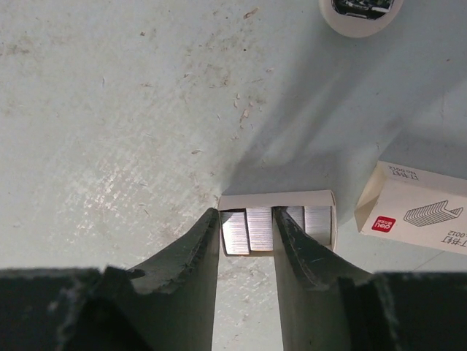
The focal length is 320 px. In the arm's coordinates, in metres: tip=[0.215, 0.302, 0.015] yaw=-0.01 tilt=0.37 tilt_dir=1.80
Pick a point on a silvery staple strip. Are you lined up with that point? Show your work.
Silvery staple strip: at (232, 219)
Going straight down, the gripper lands at: (245, 212)
Offset right in the image ~ -0.007 m
Offset up in the image ~ -0.004 m
Image right, in the arm's axes = (cos(yaw), sin(yaw)) = (cos(-0.01), sin(-0.01)) = (1.000, -0.010)
Image up, in the arm's axes = (-sin(yaw), cos(yaw)) = (0.010, 1.000)
Move = offset right * image right + offset up * image up = -0.007 * (1.000, -0.010) + (-0.004) * (0.010, 1.000) = (-0.007, -0.004) m
New position = tip + move = (0.215, 0.302) + (-0.007, -0.004) = (0.208, 0.298) m
Length of the move = sqrt((-0.007)**2 + (-0.004)**2) = 0.008 m
Lined up (within 0.02 m)? 0.008 < 0.02, so yes
